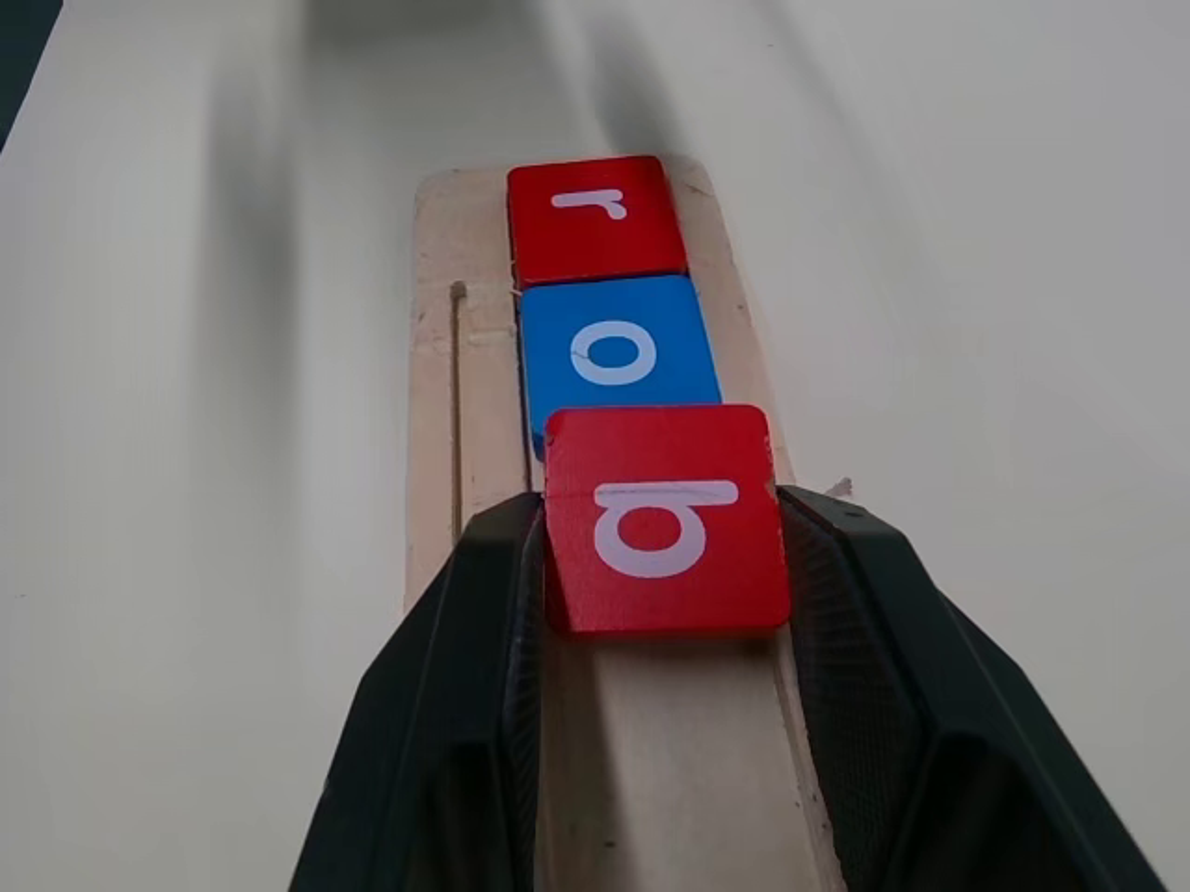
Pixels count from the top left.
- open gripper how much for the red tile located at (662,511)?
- Approximately 1.2 in.
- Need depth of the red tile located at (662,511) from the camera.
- About 3.7 in.
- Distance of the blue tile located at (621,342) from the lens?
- I'd say 4.7 in.
